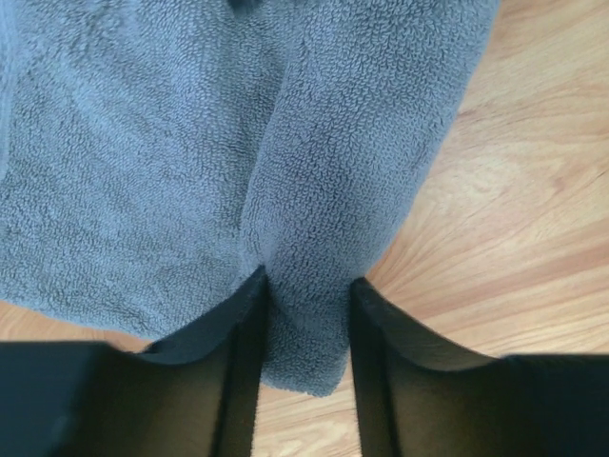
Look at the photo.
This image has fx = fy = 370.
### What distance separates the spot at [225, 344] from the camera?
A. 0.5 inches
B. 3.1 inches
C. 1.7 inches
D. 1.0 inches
B.

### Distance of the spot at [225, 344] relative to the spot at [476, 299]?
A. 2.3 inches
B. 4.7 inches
B.

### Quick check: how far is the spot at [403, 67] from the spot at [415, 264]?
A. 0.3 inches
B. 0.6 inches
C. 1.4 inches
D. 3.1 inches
D.

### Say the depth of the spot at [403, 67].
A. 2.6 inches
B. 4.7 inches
B.

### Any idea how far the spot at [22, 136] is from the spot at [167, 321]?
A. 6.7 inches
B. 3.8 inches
B.

